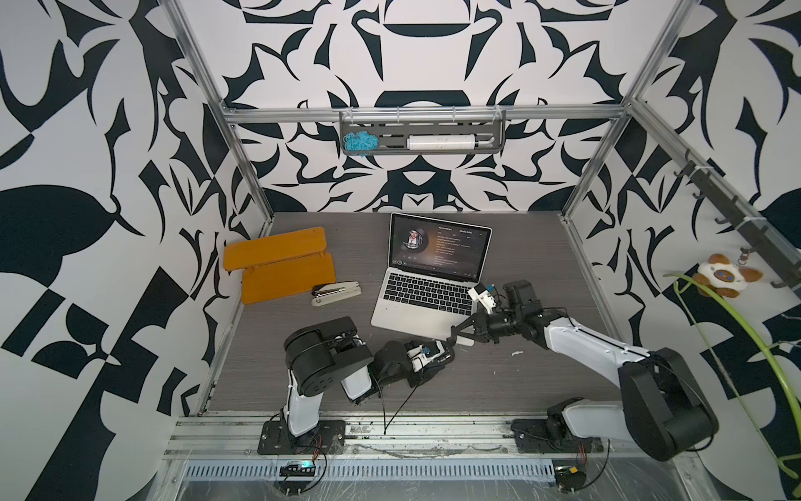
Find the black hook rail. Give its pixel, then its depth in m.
(784, 258), 0.534 m
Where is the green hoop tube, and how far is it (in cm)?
(787, 469), 53.2 cm
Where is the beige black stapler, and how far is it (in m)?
(323, 293), 0.978 m
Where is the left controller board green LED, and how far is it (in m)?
(295, 468), 0.735 m
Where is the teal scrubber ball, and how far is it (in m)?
(361, 142), 0.920 m
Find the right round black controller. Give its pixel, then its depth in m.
(563, 475), 0.723 m
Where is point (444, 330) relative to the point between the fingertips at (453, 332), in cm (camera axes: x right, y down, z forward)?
-0.9, 2.2, 10.3
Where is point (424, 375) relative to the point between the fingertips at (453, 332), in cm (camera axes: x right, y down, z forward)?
-7.4, 10.4, -1.6
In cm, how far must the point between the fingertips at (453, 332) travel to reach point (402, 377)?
16.9
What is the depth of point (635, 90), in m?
0.880
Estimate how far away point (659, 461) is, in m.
0.429
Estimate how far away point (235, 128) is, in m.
0.982
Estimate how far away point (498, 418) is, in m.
0.786
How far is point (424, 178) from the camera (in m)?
1.140
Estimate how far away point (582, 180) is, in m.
1.126
